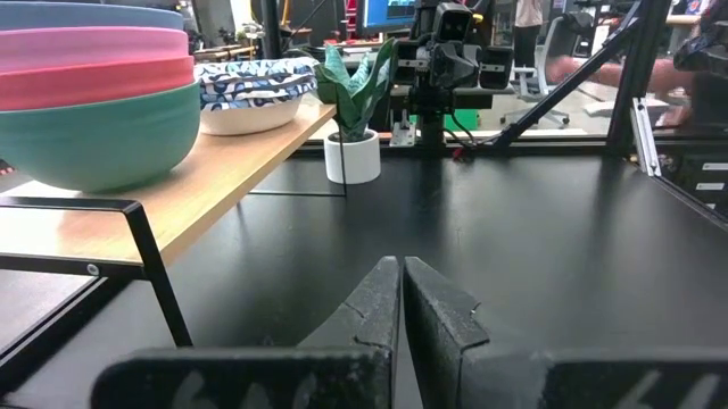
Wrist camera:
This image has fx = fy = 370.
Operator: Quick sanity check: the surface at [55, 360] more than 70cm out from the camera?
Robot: No
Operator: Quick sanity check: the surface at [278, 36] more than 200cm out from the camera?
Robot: No
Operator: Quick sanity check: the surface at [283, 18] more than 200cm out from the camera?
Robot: No
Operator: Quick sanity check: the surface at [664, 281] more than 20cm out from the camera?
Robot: Yes
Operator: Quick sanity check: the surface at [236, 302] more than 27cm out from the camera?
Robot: Yes
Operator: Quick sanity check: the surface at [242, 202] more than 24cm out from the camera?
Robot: Yes
